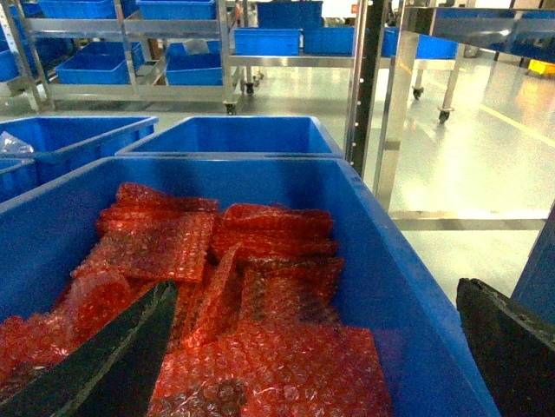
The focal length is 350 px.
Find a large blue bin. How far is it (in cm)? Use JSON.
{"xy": [293, 135], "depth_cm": 95.5}
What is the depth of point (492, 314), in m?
0.086
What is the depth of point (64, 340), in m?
0.257
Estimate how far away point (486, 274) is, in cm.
97.2
